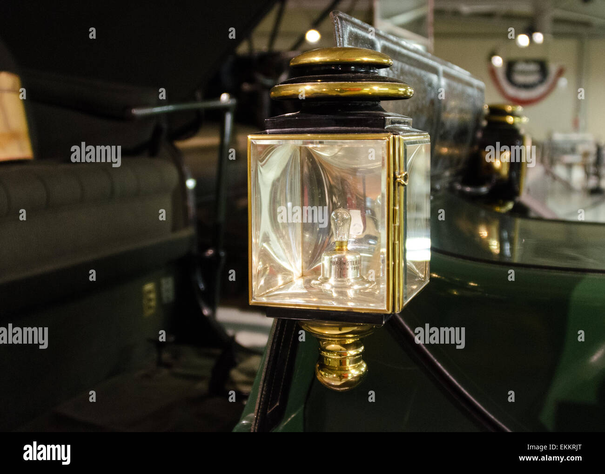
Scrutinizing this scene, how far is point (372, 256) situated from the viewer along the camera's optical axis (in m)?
0.86

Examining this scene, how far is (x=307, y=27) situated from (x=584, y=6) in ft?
19.2

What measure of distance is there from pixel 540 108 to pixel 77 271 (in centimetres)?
1556

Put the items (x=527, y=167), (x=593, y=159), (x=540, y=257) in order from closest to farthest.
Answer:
(x=540, y=257)
(x=527, y=167)
(x=593, y=159)

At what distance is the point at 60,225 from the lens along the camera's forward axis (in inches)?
66.9

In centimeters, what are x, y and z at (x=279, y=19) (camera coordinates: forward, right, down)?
(413, -16, -154)

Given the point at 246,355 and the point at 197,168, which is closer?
the point at 246,355

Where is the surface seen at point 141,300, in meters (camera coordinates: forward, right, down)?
(2.08, -0.57, 0.22)

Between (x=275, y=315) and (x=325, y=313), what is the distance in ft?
0.23

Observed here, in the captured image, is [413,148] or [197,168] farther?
[197,168]

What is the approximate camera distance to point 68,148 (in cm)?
236

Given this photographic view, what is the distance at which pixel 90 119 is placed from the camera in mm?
2574

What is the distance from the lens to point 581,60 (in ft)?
48.4

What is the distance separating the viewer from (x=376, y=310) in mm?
696

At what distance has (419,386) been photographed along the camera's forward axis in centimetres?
96

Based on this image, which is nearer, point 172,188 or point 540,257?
point 540,257

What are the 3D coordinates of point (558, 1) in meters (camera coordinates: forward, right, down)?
(11.59, 5.10, -4.69)

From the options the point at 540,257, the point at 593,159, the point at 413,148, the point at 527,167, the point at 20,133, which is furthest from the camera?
the point at 593,159

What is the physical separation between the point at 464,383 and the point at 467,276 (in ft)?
0.57

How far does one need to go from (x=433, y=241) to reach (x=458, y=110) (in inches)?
28.1

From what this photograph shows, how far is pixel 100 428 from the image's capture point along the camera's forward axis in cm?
164

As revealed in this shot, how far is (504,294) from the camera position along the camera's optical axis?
3.05ft

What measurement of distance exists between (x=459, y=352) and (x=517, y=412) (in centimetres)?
12
